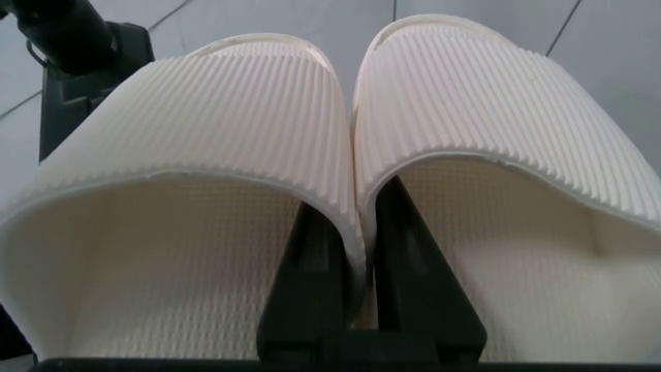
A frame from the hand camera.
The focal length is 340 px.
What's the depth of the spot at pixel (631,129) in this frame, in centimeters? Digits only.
30.9
